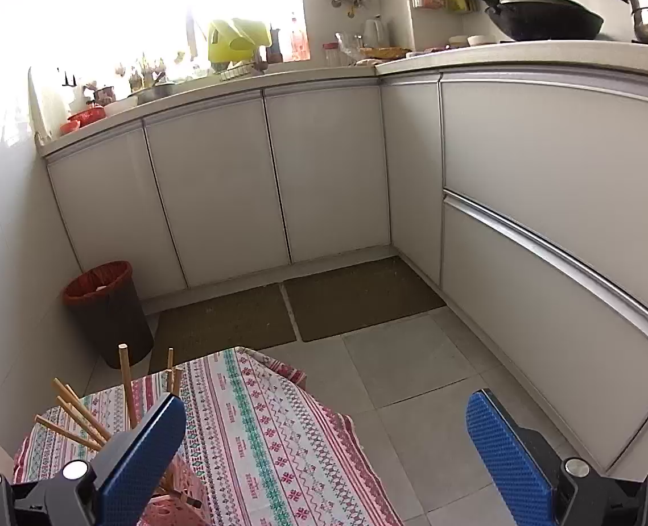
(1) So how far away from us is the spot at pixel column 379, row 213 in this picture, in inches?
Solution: 51.4 in
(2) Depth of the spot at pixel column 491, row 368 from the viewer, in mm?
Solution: 824 mm
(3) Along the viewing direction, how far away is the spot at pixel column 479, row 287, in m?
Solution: 0.826 m
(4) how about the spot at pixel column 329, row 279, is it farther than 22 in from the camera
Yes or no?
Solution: Yes
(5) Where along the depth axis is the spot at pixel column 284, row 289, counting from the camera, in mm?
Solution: 1311 mm
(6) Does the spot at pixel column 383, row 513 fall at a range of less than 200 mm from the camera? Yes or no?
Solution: No
